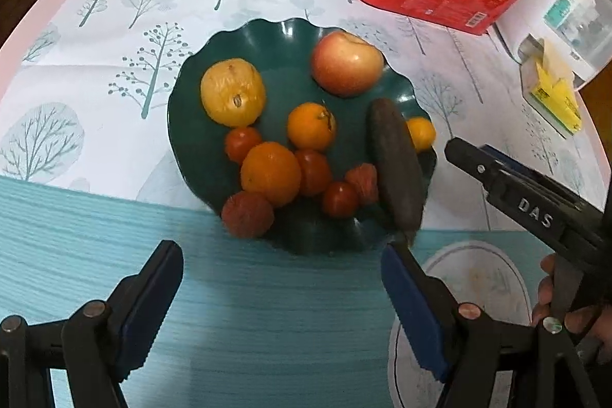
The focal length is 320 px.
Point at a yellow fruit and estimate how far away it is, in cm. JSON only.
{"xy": [233, 93], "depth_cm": 23.4}
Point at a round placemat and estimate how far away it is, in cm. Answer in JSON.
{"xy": [476, 278], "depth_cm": 25.5}
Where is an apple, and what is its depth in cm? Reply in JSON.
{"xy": [347, 63], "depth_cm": 26.3}
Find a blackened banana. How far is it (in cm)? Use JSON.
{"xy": [396, 170], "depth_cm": 22.4}
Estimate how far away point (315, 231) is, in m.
0.231
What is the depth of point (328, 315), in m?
0.219
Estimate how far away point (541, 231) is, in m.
0.118
